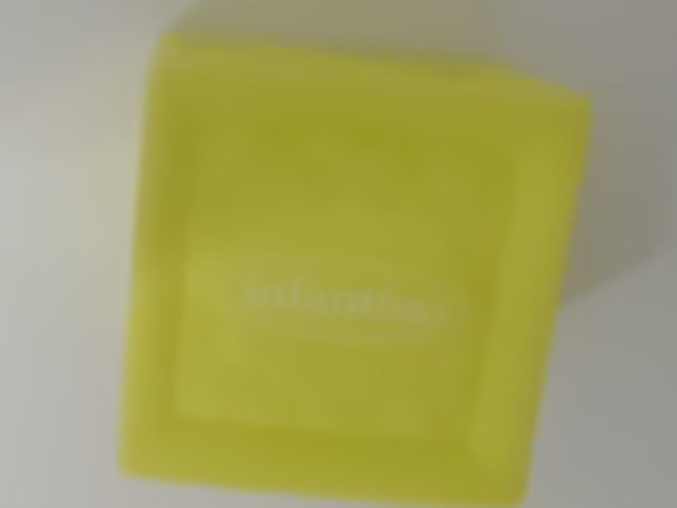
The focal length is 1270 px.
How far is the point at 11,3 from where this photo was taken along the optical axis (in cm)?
19.9

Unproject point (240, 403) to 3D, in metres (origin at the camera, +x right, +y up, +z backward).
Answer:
(-0.012, -0.019, -0.163)

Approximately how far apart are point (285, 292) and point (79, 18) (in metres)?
0.068

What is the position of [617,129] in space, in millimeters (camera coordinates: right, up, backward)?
(45, 20, -216)

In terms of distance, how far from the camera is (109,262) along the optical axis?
0.689 ft

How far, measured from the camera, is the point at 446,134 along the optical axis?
0.157 metres

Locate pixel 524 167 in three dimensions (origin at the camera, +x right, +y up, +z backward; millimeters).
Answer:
(22, 10, -158)

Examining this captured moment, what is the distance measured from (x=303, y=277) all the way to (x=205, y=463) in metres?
0.028

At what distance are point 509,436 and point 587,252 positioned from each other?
0.062 m

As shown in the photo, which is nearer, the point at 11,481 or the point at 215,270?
the point at 215,270

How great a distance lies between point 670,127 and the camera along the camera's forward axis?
0.713 feet

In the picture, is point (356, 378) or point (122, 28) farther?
point (122, 28)

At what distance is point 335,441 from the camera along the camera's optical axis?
16.6 cm

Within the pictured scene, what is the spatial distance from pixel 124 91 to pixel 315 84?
0.059 m

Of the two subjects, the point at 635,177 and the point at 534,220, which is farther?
the point at 635,177

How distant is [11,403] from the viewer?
214mm

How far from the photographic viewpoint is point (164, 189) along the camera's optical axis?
0.498 ft

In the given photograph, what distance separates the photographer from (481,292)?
0.532ft

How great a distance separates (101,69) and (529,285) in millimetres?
81

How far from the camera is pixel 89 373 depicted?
214mm
